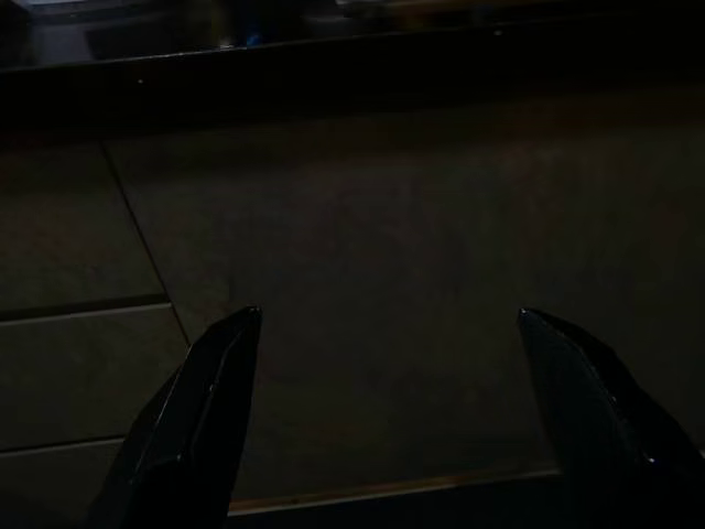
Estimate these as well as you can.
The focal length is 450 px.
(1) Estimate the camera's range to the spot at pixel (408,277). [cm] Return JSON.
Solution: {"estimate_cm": 50.7}
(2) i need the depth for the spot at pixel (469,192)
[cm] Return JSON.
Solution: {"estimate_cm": 45.4}
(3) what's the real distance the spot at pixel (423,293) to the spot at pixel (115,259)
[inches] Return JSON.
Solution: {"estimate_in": 13.2}
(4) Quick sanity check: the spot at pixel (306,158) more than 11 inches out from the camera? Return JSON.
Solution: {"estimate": true}
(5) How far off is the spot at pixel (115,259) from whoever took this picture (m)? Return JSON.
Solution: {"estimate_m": 0.457}
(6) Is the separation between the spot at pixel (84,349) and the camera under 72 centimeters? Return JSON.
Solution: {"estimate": true}
